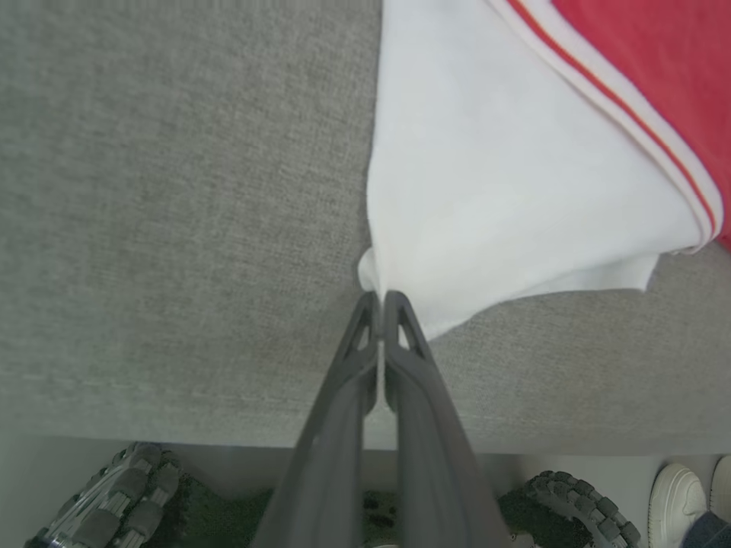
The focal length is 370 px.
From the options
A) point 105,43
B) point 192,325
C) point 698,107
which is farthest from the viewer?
point 698,107

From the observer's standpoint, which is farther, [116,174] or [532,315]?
[532,315]

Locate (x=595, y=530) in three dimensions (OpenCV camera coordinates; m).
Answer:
(0.277, 0.311, 0.433)

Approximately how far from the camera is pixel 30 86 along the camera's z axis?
0.07 metres

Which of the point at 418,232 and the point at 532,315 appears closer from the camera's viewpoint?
the point at 418,232

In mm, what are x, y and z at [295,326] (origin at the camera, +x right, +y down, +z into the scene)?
(-19, 15, 105)

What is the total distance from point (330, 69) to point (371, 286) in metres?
0.06

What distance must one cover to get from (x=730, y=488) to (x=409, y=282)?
3.801ft

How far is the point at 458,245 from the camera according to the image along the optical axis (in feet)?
0.36

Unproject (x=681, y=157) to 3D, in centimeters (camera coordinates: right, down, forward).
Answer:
(10.6, -3.9, 11.7)

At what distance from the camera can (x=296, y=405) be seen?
117mm

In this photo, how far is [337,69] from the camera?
89mm

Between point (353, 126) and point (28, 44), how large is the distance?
6.8cm

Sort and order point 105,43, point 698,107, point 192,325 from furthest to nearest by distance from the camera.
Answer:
point 698,107, point 192,325, point 105,43

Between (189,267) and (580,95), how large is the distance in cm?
12.1

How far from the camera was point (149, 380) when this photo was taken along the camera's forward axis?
3.99 inches

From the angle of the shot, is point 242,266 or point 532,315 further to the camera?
point 532,315

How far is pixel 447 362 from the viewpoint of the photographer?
12.5 centimetres

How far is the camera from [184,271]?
3.58 inches

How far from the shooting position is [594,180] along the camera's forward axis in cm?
11.3

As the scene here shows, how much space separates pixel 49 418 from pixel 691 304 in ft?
0.79

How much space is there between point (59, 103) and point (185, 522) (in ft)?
1.06

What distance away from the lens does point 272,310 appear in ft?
0.33
